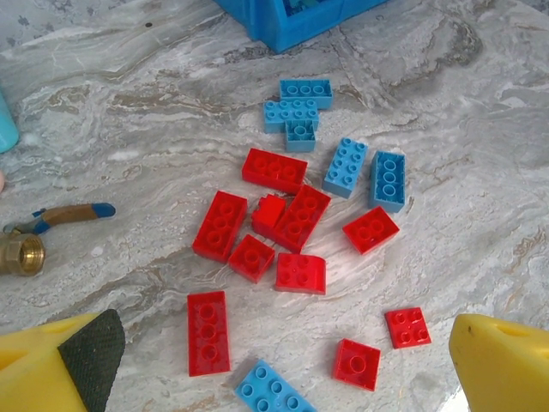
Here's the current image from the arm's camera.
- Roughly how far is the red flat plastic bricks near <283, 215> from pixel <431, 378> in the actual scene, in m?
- 0.192 metres
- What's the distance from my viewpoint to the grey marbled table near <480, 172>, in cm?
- 39.3 centimetres
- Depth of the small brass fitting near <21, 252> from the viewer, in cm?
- 29.3 centimetres
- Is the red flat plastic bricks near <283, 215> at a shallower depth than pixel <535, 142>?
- yes
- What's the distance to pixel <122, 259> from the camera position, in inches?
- 12.7 inches
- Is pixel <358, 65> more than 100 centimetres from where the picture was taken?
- no
